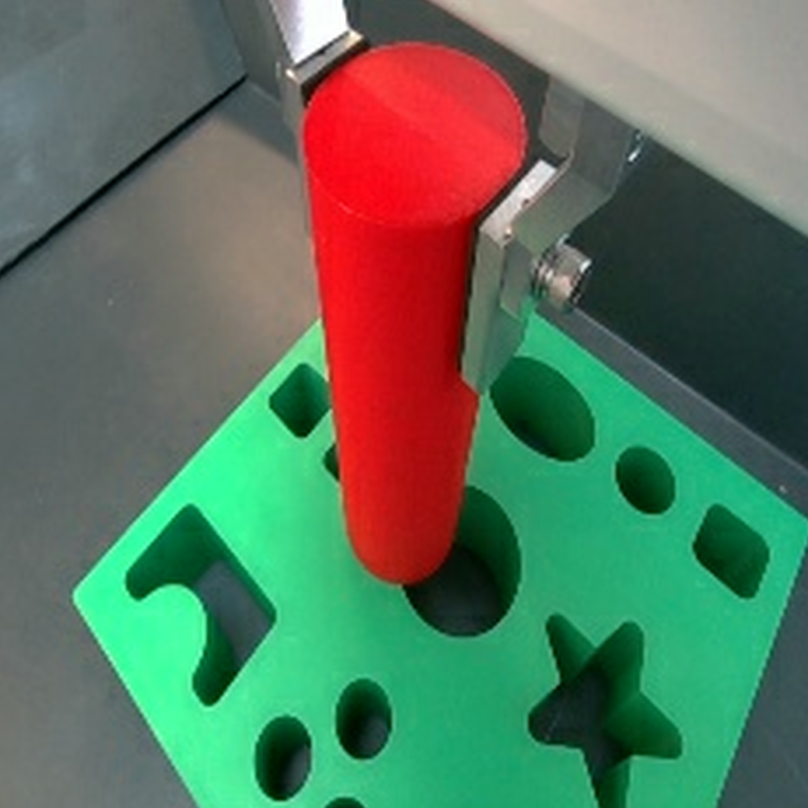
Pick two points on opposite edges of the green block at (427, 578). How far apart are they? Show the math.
Real size ≈ 30.0 cm
Edge pixels: (89, 578), (792, 578)
Size in pixels = 792 − 89 = 703 px
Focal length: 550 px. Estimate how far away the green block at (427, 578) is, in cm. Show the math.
Distance from the camera = focal length × real size ÷ size in pixels = 550 × 30.0 ÷ 703 = 23.5 cm
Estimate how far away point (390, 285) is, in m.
0.120
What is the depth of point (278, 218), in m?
0.401
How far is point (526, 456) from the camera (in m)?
0.256
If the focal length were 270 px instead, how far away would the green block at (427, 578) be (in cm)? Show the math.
Distance from the camera = focal length × real size ÷ size in pixels = 270 × 30.0 ÷ 703 = 11.5 cm
